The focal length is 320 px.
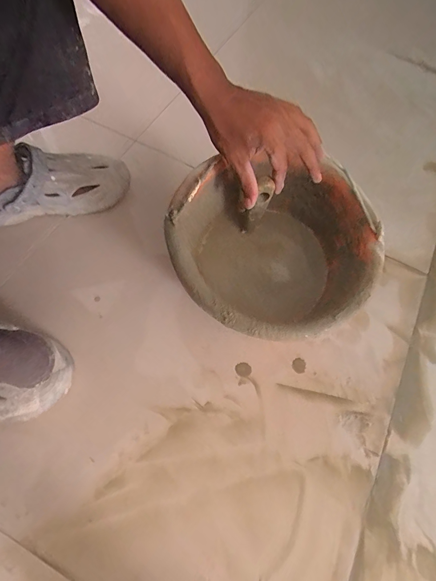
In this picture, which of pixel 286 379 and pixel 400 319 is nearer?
pixel 286 379

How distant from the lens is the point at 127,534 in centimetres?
36.9

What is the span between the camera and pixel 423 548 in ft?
1.252

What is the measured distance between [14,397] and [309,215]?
452 millimetres

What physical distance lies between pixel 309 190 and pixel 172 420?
0.367 metres

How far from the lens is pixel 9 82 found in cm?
38.5

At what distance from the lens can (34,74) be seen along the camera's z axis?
398mm

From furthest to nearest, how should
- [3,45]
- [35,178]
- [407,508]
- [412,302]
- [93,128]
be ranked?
[93,128] → [412,302] → [35,178] → [407,508] → [3,45]

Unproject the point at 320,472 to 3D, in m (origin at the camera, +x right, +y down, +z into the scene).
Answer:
(0.132, 0.234, 0.409)

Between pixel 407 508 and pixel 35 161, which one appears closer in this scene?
pixel 407 508

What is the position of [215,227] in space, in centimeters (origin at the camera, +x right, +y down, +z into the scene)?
(-0.3, -9.0, 45.3)

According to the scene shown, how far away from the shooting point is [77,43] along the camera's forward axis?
0.412 meters

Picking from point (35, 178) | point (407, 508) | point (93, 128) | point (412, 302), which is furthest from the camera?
point (93, 128)

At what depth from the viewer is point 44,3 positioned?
360 mm

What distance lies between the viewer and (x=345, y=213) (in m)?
0.417

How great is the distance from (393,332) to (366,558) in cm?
29.7

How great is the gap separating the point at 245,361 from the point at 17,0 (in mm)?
499

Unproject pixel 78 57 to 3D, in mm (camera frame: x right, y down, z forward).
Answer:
(-187, -313, 428)

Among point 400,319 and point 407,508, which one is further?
point 400,319

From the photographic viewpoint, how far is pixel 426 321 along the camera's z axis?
50.4cm

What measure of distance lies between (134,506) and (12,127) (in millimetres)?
510

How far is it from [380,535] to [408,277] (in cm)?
38.3

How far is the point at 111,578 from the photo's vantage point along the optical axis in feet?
1.161
